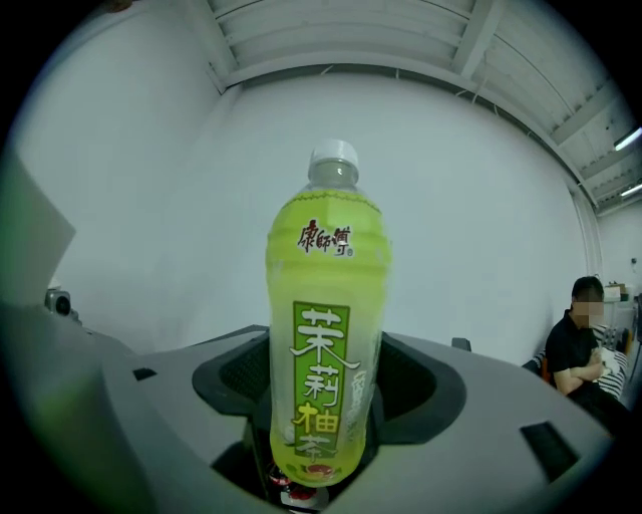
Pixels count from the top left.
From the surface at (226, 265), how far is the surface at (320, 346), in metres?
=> ~0.619 m
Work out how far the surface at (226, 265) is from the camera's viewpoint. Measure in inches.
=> ~21.6 in
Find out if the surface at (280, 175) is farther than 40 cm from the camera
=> Yes
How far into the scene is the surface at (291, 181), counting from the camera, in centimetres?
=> ~58.1 cm
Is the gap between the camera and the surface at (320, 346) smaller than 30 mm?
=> No
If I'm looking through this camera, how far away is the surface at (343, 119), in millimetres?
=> ~616 mm
